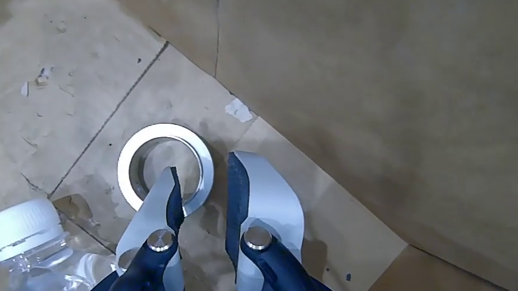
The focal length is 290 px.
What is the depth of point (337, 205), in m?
0.162
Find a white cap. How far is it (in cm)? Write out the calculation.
Position in the image: (30, 224)
Opposite edges: (13, 207), (31, 248)
Size in the image = sqrt((31 - 13)^2 + (248 - 207)^2) = 45 px
True size ≈ 2.0 cm
Depth = focal length * true size / size in the image = 290 * 2.0 / 45 = 12.9 cm
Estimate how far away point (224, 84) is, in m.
0.150
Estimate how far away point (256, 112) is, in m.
0.154
